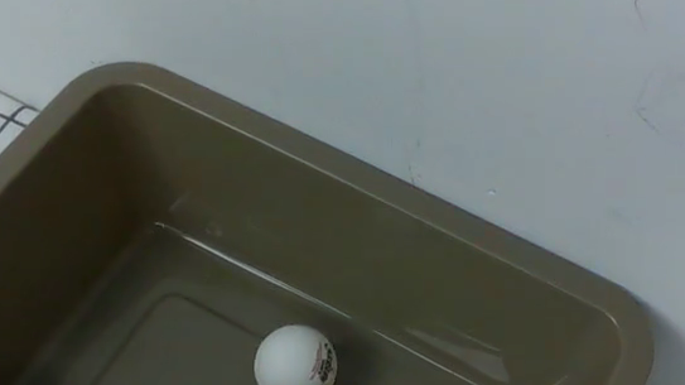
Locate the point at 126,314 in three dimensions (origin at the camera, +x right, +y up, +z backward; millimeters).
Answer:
(-114, -65, -609)

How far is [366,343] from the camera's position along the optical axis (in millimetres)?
598

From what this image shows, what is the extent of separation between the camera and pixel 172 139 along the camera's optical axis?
0.588 m

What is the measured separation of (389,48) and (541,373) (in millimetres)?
183

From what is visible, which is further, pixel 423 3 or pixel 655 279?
pixel 655 279

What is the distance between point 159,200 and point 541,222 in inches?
8.62

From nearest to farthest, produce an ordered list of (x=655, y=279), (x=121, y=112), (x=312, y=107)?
(x=655, y=279) < (x=312, y=107) < (x=121, y=112)

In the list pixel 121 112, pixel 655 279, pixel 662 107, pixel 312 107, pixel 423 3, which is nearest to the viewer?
pixel 662 107

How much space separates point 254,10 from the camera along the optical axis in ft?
1.693

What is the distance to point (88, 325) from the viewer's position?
1.985ft

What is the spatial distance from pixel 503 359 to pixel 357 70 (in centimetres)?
16.7

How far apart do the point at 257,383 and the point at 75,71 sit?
0.205m

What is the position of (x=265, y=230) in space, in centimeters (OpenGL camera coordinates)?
(-4.0, -2.0, -60.2)

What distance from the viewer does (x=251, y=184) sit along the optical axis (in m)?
0.579

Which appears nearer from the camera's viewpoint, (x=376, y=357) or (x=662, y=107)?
(x=662, y=107)

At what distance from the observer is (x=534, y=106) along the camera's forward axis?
46.1cm

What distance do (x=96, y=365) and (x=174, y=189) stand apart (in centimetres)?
10.1

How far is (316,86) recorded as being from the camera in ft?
1.753

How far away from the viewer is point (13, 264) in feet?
1.844

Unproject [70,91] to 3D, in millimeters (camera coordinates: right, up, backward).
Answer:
(-133, 49, -580)

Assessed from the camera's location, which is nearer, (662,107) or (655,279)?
(662,107)

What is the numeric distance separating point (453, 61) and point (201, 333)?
220 mm

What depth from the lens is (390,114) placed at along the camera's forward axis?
51.9cm
